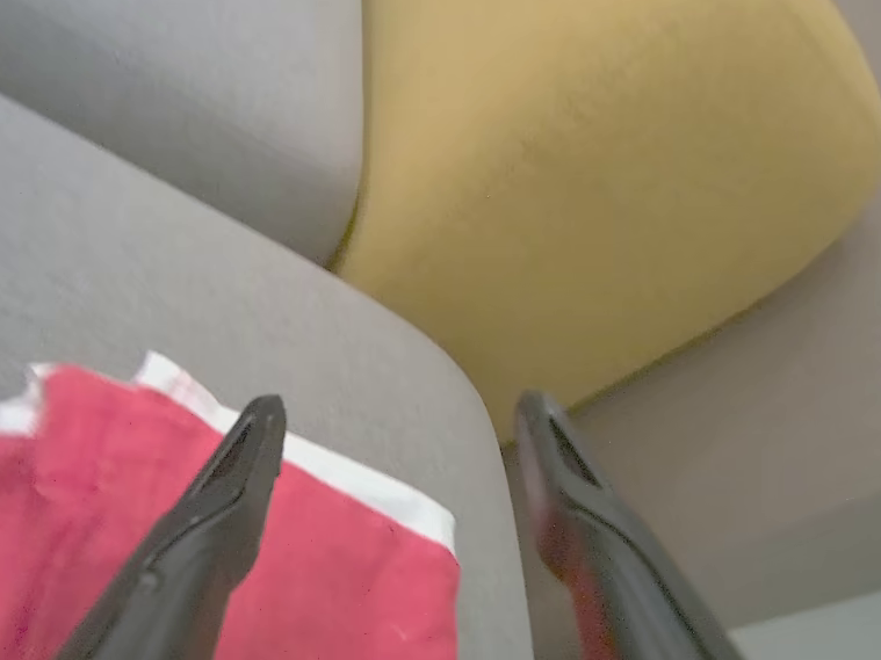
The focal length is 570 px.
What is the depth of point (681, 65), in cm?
37.2
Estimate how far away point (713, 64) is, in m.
0.371
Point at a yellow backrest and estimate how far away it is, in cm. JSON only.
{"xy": [600, 158], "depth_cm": 41.5}
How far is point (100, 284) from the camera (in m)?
0.255
